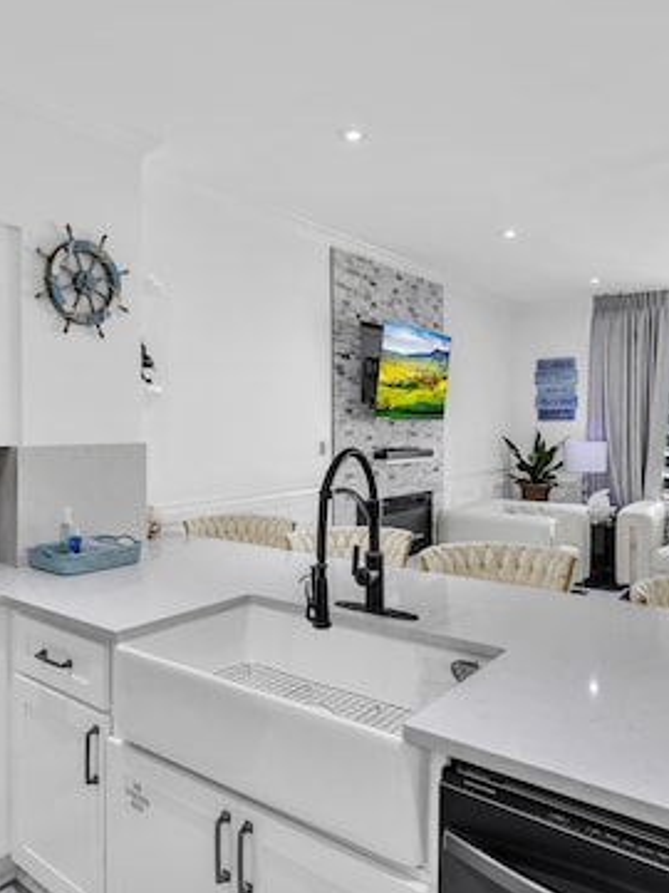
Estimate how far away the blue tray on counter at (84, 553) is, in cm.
243.2
